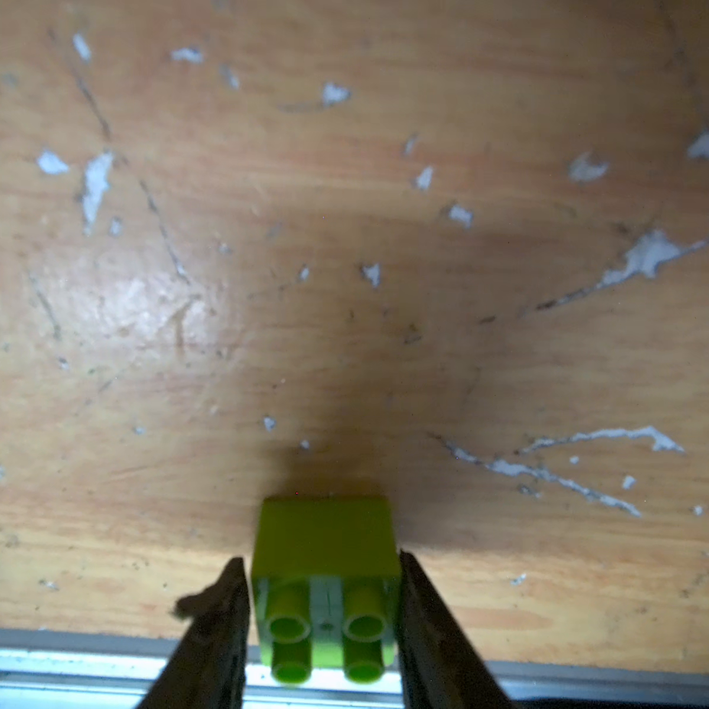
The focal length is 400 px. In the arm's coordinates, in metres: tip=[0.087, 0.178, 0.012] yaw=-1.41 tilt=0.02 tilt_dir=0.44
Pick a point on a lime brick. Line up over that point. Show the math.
Lime brick: at (324, 533)
Where the gripper would land: (313, 577)
Gap right in the picture ≈ 0.002 m
Gap up in the picture ≈ 0.013 m
Picture right, in the arm's axes = (cos(yaw), sin(yaw)) = (cos(-1.41), sin(-1.41)) = (0.160, -0.987)
Picture up, in the arm's axes = (-sin(yaw), cos(yaw)) = (0.987, 0.160)
Move = gap right × picture right + gap up × picture up = 0.002 × (0.160, -0.987) + 0.013 × (0.987, 0.160) = (0.013, 0.000) m
New position = tip + move = (0.087, 0.178) + (0.013, 0.000) = (0.100, 0.178) m
Distance to move = √(0.013² + 0.000²) = 0.013 m
Already lined up (within 0.02 m)? 0.013 < 0.02, so yes
